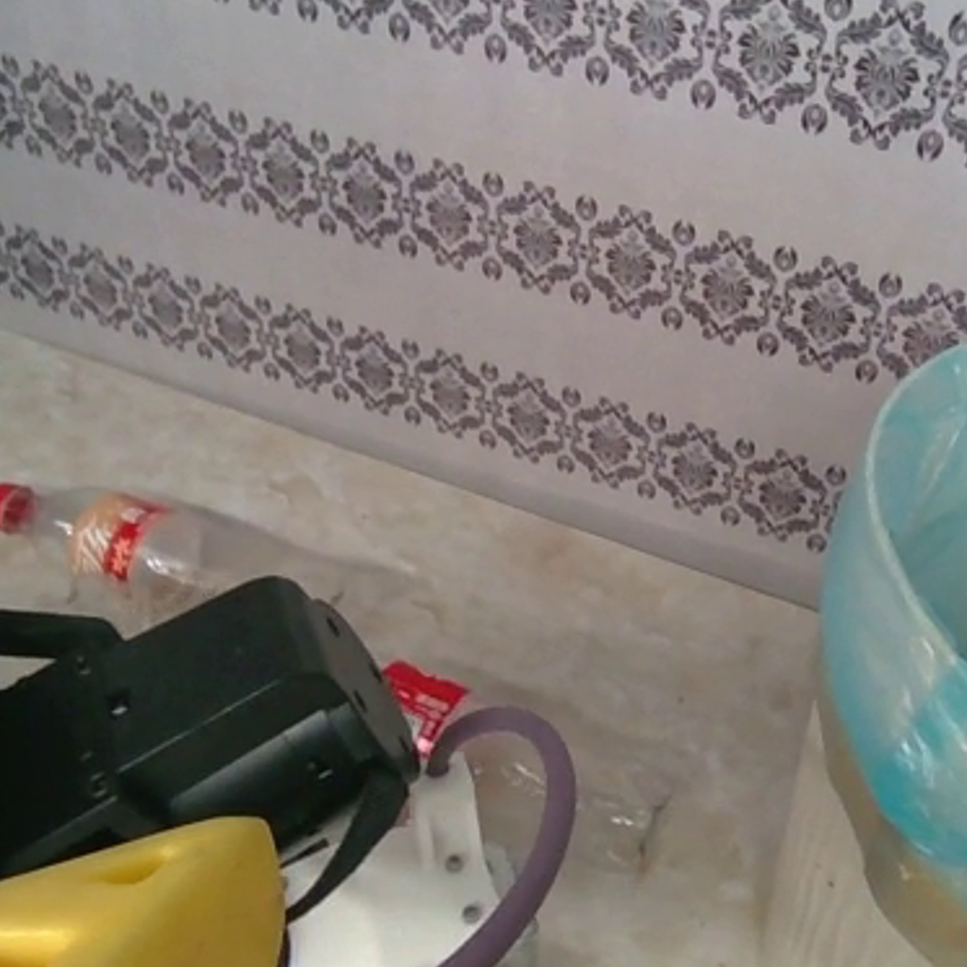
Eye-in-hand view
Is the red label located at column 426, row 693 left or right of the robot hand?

Confirmed: left.

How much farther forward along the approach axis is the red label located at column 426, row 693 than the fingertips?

Around 35.5 centimeters to go.

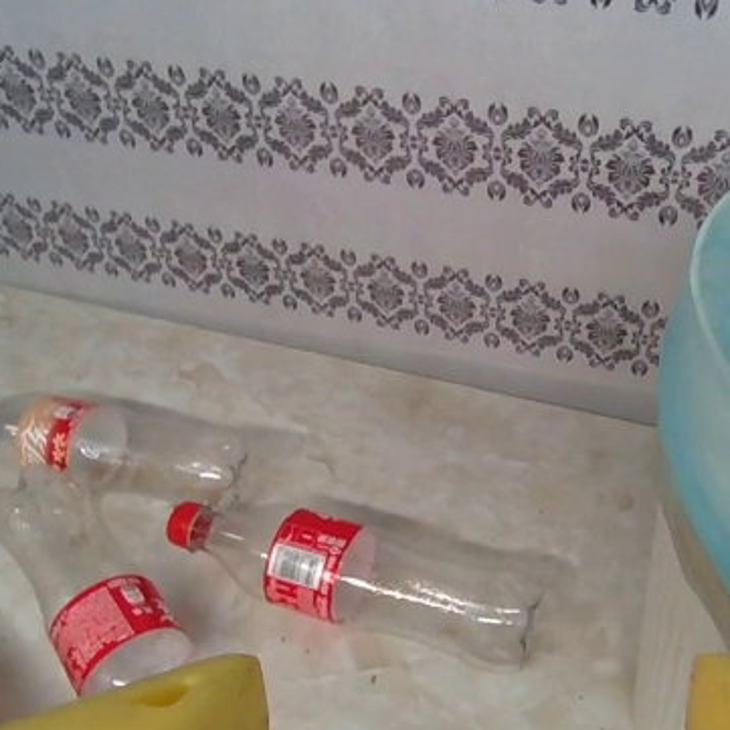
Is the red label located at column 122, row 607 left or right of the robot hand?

Confirmed: left.

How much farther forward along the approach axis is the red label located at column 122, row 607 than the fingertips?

Around 28.2 centimeters to go.

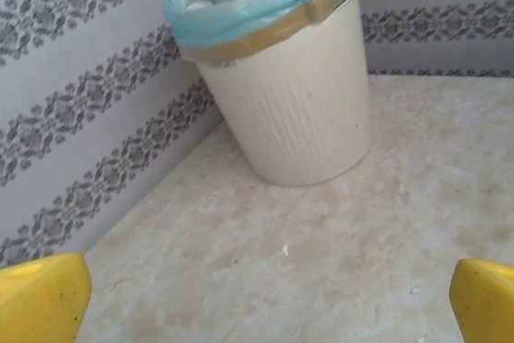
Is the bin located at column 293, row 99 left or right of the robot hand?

Confirmed: right.

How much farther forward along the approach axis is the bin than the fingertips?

Around 38.4 centimeters to go.

